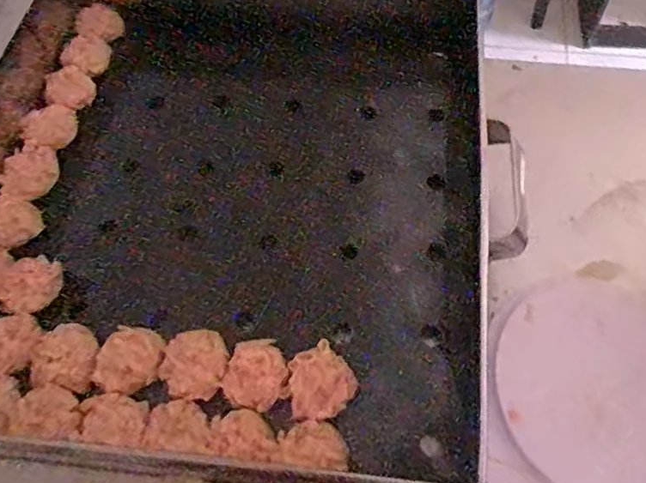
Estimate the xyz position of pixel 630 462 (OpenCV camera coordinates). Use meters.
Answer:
(0.193, 0.134, 0.356)

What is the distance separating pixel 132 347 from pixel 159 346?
0.059ft

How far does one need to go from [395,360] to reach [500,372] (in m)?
0.073

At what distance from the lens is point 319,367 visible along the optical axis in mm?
389

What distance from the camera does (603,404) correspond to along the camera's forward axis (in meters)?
0.367

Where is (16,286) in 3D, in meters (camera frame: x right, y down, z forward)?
(-0.221, 0.027, 0.435)

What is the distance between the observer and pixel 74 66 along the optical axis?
0.514 meters

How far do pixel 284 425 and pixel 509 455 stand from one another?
0.143 m

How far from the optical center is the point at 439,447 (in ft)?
1.301

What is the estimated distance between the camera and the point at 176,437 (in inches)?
15.09

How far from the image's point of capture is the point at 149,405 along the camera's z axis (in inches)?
15.61

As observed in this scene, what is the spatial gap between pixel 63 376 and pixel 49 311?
0.057 metres

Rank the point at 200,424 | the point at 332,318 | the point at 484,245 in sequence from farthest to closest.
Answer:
the point at 332,318 > the point at 200,424 > the point at 484,245

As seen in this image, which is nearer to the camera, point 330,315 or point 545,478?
point 545,478

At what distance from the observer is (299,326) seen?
1.416 feet

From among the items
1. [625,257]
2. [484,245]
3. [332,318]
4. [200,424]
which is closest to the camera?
[484,245]

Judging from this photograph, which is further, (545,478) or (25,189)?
(25,189)

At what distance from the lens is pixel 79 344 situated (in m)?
0.419

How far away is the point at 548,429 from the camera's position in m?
0.367

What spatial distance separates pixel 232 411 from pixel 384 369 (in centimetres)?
10.6

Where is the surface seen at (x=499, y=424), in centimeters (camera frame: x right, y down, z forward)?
(11.6, 11.4, 37.3)

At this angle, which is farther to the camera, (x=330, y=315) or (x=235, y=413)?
(x=330, y=315)

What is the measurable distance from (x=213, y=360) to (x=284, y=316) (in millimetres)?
61
